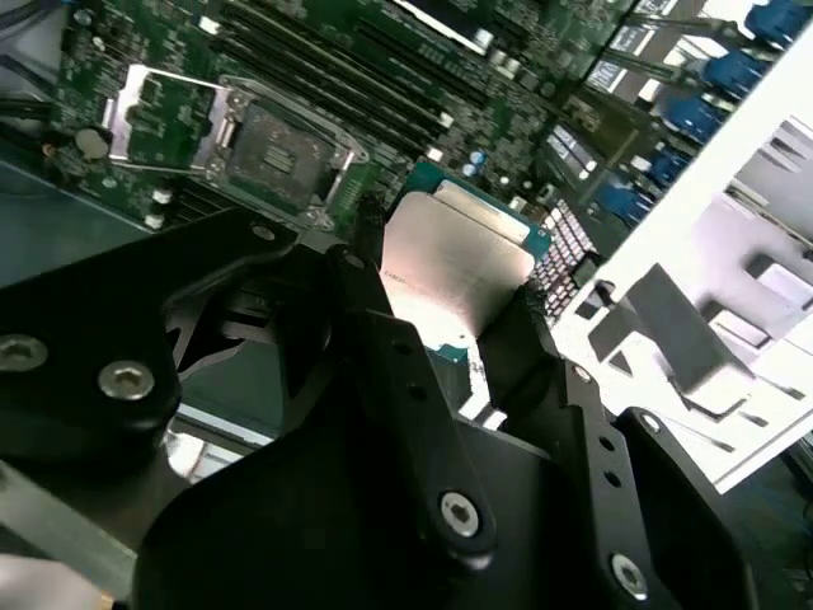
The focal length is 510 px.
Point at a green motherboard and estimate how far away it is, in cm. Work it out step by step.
Pixel: (286, 108)
Endpoints: (52, 118), (554, 118)
Apparent size = 554 - 52 = 502 px
True size ≈ 32.9 cm
Depth = focal length * true size / apparent size = 510 * 32.9 / 502 = 33.4 cm
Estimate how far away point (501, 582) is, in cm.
6.2
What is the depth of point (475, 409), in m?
0.267
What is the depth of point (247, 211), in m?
0.110
